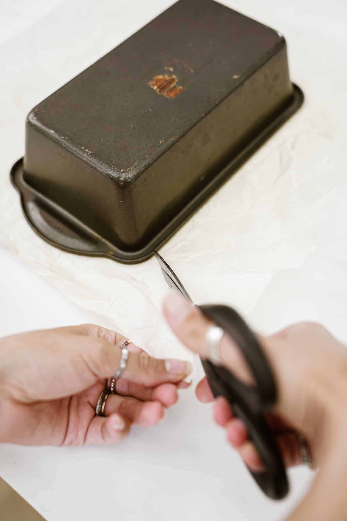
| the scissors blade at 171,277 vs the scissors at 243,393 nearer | The scissors |
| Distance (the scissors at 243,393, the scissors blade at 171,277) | 17 cm |
